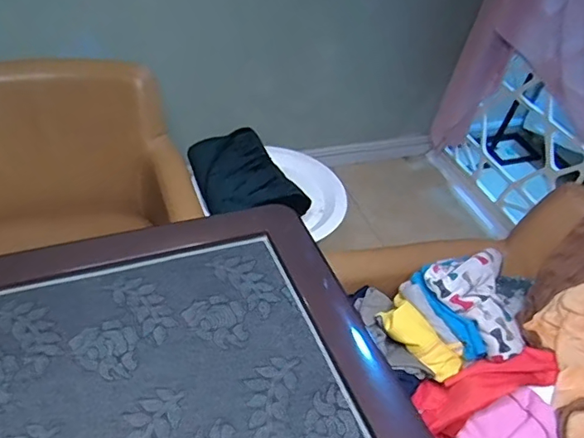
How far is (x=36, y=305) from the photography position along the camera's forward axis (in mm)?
740

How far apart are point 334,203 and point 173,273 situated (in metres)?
0.62

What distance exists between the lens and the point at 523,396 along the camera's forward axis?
2.851 ft

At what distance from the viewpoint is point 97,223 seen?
1306 mm

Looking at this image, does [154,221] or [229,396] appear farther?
[154,221]

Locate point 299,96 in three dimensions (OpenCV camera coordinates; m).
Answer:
(0.025, -0.506, 2.166)

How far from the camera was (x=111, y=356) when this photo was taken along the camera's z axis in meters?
0.69

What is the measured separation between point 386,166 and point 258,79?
637 mm

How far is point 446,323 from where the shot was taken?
97.7 cm

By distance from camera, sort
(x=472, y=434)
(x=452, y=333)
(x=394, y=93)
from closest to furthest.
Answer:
1. (x=472, y=434)
2. (x=452, y=333)
3. (x=394, y=93)

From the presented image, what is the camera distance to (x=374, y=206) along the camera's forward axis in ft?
7.07

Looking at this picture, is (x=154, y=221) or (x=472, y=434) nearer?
(x=472, y=434)

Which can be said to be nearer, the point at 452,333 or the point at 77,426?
the point at 77,426

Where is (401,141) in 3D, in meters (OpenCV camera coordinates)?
(0.475, -0.337, 2.306)

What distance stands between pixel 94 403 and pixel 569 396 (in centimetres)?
75.6

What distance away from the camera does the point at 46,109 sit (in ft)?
3.83

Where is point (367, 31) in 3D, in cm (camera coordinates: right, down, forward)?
(27.2, -68.6, 196.0)

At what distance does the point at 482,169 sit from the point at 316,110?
0.73 meters

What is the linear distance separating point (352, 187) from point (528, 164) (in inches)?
29.39

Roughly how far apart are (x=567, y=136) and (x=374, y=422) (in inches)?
57.33

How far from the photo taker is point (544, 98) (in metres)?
1.79

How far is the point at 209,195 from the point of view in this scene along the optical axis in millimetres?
1229

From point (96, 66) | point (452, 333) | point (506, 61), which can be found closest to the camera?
point (452, 333)
